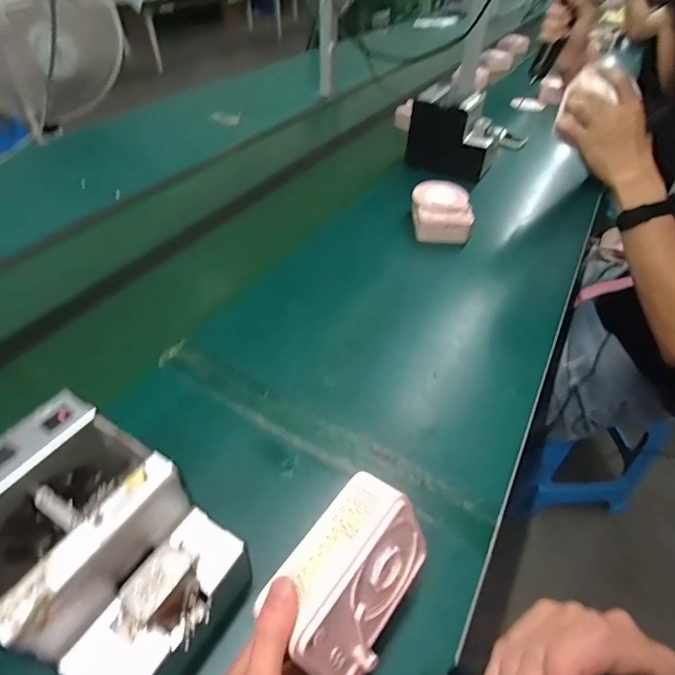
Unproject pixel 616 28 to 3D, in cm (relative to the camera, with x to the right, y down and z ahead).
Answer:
(127.1, -140.8, 197.4)

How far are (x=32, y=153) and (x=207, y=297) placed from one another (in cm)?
80.4

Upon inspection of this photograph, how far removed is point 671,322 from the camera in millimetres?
596

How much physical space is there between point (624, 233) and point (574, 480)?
949mm

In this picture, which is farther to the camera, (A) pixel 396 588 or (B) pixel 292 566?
(A) pixel 396 588

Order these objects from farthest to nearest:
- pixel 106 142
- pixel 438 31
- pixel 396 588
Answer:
pixel 438 31
pixel 106 142
pixel 396 588

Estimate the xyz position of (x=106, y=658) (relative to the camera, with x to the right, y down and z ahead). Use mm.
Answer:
(-149, 207, 280)

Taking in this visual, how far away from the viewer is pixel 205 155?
4.598 feet

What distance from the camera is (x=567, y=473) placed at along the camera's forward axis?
4.270 ft

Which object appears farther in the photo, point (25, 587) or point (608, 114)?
point (608, 114)

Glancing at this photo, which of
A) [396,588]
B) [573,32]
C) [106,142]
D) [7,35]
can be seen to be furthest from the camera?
[106,142]

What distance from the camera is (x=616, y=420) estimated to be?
80.0 centimetres

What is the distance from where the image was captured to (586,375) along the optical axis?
32.04 inches

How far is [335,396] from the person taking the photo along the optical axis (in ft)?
3.00

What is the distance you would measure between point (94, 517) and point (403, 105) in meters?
1.23

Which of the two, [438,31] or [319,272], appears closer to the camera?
[319,272]

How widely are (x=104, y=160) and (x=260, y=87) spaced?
52.8 centimetres

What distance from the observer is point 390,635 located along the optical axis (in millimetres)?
365

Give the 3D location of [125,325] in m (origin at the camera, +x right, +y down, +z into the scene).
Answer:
(-0.413, -0.023, 0.845)

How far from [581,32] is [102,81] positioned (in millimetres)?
1193

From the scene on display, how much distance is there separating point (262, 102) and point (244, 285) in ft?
2.53

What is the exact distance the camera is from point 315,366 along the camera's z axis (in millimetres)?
916

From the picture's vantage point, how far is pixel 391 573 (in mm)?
322
